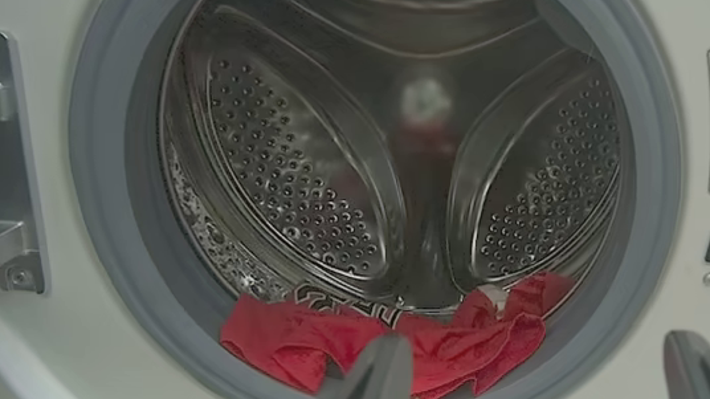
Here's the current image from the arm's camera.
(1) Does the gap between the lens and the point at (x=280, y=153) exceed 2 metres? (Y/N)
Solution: N
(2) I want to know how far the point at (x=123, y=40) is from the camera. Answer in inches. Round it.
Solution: roughly 15 inches
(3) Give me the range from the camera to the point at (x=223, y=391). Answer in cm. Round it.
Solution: roughly 43 centimetres
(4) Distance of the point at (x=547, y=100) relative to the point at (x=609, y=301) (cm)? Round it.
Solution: roughly 33 centimetres
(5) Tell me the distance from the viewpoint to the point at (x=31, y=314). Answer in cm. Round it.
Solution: roughly 43 centimetres
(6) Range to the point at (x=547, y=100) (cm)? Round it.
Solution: roughly 64 centimetres
